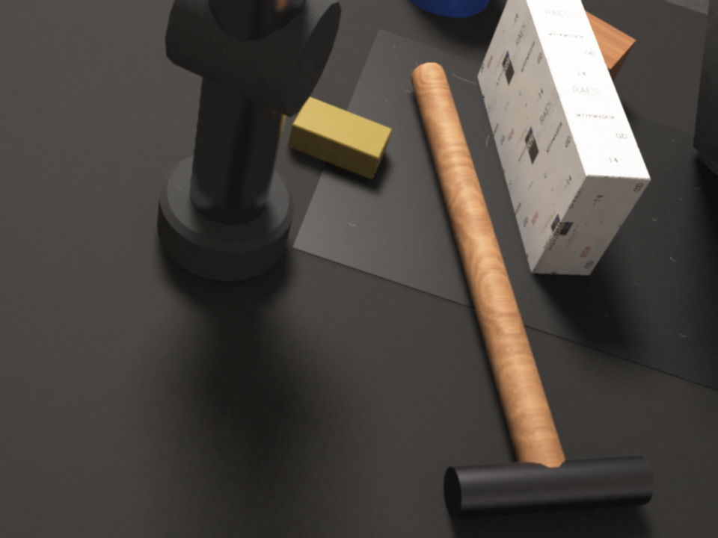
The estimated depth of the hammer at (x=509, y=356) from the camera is 56.2 cm.
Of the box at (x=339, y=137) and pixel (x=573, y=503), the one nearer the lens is pixel (x=573, y=503).
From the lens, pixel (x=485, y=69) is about 73.0 cm away.
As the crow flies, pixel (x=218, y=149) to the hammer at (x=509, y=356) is 20.0 cm.
